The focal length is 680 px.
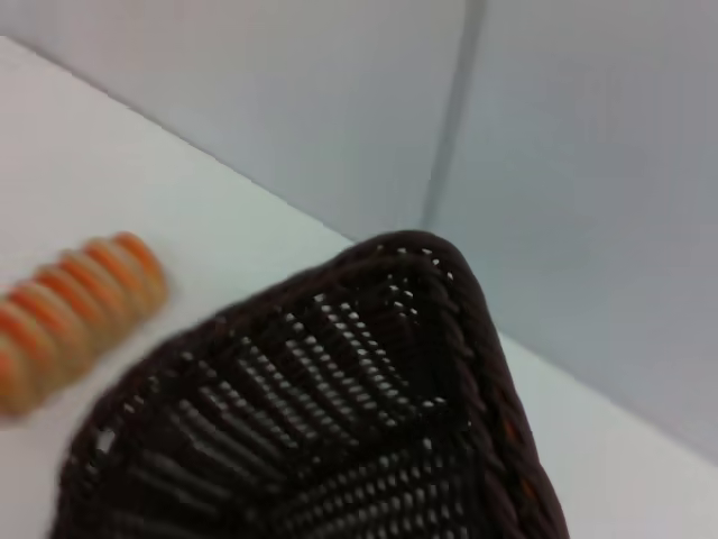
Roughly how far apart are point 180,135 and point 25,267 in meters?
0.16

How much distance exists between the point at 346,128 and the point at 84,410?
8.55 inches

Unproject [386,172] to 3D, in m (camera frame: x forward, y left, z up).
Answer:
(0.417, -0.012, 0.061)

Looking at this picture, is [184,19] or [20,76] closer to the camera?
[184,19]

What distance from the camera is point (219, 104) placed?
0.48m

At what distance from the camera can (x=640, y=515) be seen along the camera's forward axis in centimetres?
37.3

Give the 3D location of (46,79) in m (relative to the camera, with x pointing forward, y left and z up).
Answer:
(0.560, 0.261, 0.157)

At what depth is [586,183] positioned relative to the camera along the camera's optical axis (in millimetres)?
338

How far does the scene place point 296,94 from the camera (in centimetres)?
42.3

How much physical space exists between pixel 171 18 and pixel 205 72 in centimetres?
3.9

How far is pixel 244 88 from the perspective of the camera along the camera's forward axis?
0.45m

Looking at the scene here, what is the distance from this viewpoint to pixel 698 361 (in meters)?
0.36

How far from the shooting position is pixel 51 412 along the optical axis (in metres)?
0.36

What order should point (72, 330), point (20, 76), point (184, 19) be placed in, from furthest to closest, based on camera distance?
point (20, 76)
point (184, 19)
point (72, 330)

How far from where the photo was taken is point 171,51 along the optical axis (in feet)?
1.55

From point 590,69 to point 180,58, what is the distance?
29.0 cm

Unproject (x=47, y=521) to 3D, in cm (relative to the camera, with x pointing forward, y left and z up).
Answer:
(32.2, 15.0, -11.8)

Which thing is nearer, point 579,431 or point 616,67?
point 616,67

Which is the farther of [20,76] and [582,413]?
[20,76]

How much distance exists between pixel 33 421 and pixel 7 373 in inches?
1.44

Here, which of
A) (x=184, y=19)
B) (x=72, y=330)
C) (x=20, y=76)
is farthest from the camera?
(x=20, y=76)

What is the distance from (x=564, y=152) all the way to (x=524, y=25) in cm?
6.4

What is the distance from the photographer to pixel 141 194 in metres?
0.48
